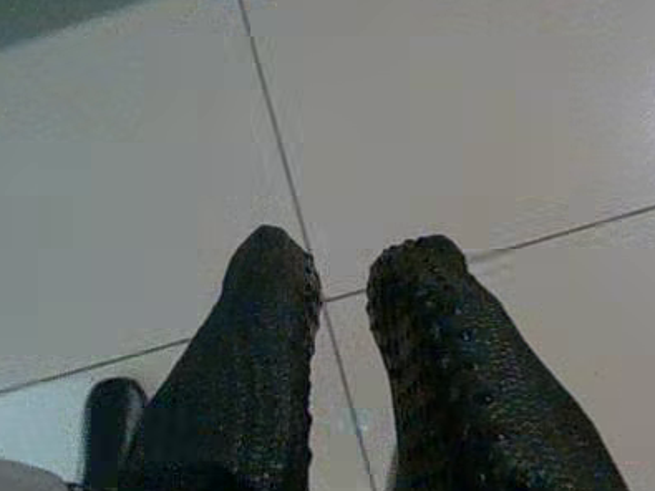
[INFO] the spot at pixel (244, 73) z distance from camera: 716mm
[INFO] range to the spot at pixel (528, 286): 640mm
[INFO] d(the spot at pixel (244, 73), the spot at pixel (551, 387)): 686mm
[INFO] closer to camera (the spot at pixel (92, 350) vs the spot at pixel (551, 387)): the spot at pixel (551, 387)
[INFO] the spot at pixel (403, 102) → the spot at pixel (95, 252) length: 363mm
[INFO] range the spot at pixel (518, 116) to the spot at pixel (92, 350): 493mm
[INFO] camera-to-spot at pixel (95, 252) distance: 714mm
